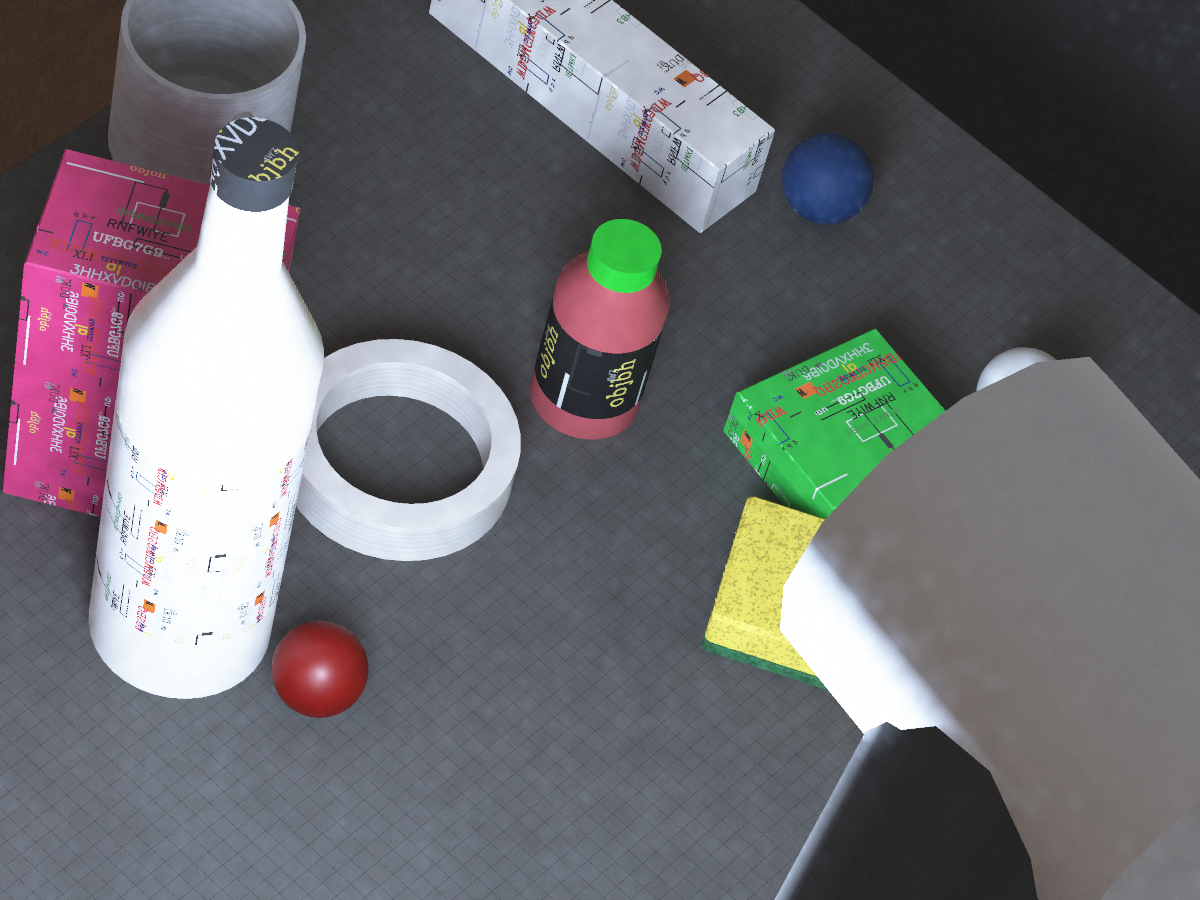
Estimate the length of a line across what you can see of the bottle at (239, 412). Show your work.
True span ≈ 7.5 cm
Opposite edges: (117, 389), (311, 426)
Span in pixels = sqrt((311 - 117)^2 + (426 - 389)^2) = 197 px
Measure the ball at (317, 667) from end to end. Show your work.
True span ≈ 3.9 cm
Opposite edges: (285, 635), (353, 703)
Span in pixels = sqrt((353 - 285)^2 + (703 - 635)^2) = 96 px
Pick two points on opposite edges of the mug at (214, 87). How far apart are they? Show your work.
True span ≈ 8.0 cm
Opposite edges: (115, 77), (296, 97)
Span in pixels = sqrt((296 - 115)^2 + (97 - 77)^2) = 182 px
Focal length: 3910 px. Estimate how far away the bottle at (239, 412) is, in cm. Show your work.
Distance from the camera = focal length * true span / span in pixels = 3910 * 7.5 / 197 = 148.9 cm
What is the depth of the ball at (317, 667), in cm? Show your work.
Distance from the camera = focal length * true span / span in pixels = 3910 * 3.9 / 96 = 158.8 cm
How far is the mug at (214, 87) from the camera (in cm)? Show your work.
Distance from the camera = focal length * true span / span in pixels = 3910 * 8.0 / 182 = 171.9 cm
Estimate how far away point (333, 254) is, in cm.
176.1
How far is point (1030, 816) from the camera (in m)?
0.89
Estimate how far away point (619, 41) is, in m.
1.81
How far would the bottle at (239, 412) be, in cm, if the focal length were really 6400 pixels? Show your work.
Distance from the camera = focal length * true span / span in pixels = 6400 * 7.5 / 197 = 243.7 cm
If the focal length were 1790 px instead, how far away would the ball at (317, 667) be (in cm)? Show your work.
Distance from the camera = focal length * true span / span in pixels = 1790 * 3.9 / 96 = 72.7 cm
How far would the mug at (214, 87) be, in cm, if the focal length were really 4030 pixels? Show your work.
Distance from the camera = focal length * true span / span in pixels = 4030 * 8.0 / 182 = 177.1 cm
